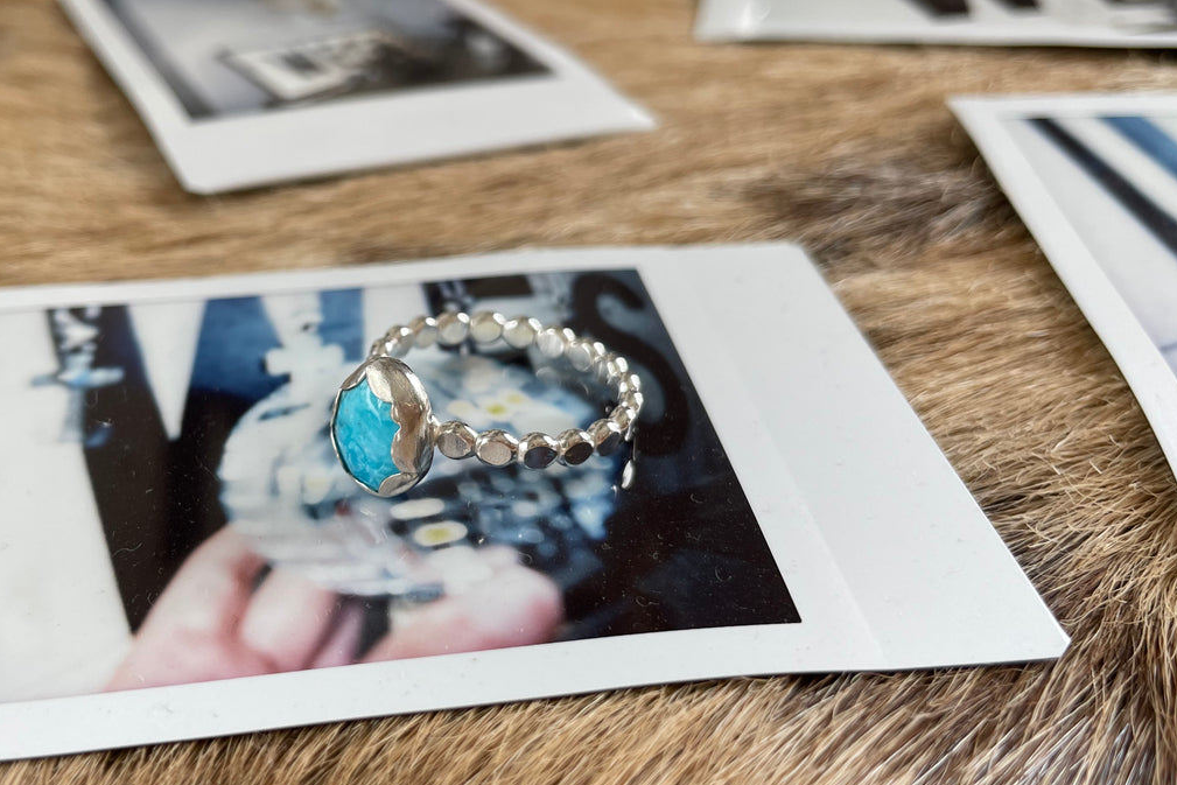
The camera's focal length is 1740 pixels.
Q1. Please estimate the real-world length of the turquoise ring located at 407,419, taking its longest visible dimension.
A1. approx. 0.9 in

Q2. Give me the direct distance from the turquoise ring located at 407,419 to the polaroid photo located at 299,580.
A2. approx. 0.5 in

